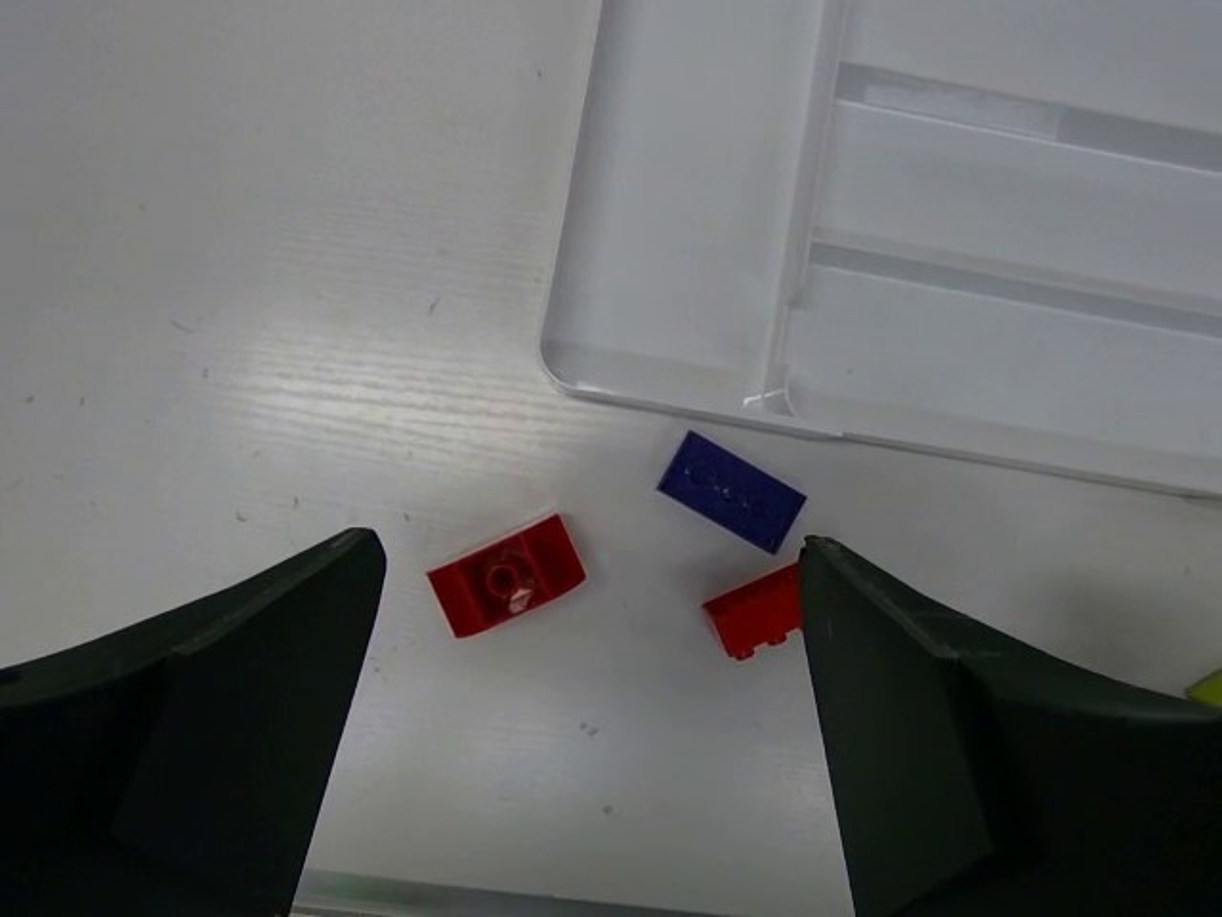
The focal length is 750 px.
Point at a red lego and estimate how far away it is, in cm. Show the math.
Location: (524, 572)
Endpoints: (444, 607), (574, 547)
Apparent size = sqrt((574 - 444)**2 + (607 - 547)**2) = 143 px
Physical size ~ 6.1 cm
Distance = focal length * physical size / apparent size = 750 * 6.1 / 143 = 32.0 cm
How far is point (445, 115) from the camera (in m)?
0.348
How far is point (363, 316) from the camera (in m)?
0.347
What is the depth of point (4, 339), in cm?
33.9
